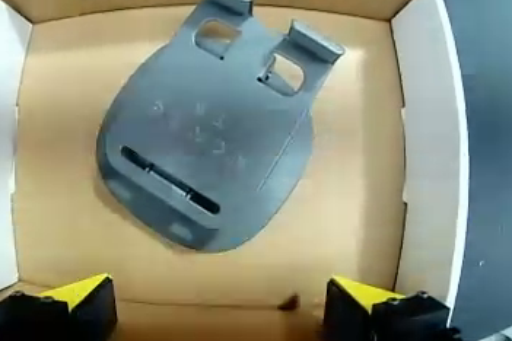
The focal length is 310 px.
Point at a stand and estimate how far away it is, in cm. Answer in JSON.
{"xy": [213, 142], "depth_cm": 10.5}
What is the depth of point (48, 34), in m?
0.13
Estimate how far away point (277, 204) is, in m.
0.11
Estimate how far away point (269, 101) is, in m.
0.10
